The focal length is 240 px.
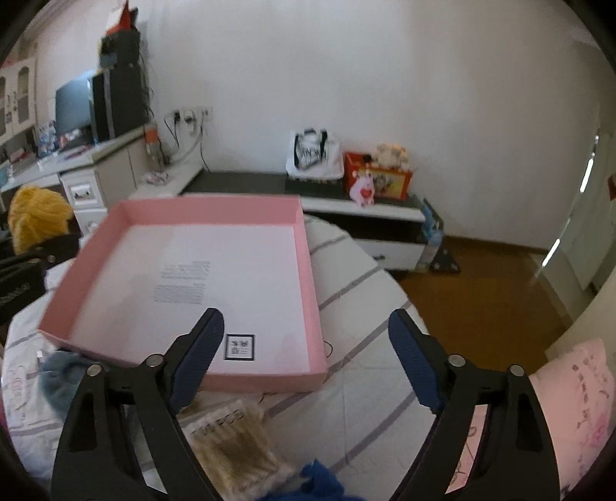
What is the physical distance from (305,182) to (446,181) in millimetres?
939

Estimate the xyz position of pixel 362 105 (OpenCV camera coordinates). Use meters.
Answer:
(0.297, -0.742, 1.057)

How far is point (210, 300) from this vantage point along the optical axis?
23.0 cm

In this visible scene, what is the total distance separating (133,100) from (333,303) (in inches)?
53.98

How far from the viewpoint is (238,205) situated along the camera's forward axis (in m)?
0.32

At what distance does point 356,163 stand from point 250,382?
1.14 metres

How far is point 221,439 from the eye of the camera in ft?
0.36

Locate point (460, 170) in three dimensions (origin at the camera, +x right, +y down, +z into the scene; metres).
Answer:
(1.012, -0.504, 1.256)

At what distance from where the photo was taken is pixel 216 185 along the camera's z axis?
1111 millimetres

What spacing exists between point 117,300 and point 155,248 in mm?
95

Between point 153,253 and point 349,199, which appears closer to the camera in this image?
point 153,253

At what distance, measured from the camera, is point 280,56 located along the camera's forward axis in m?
0.89

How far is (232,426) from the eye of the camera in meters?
0.12

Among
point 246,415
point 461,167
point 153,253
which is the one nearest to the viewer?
point 246,415

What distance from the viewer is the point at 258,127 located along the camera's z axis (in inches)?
44.51

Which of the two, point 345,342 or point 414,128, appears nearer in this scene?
point 345,342

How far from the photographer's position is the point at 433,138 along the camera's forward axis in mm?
1144

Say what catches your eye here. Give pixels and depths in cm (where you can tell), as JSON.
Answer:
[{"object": "tray", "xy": [306, 277]}, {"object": "pink floral cushion", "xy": [578, 405]}, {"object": "wooden floor", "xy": [481, 301], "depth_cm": 121.3}, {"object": "striped tablecloth", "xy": [366, 405], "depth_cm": 16.0}]
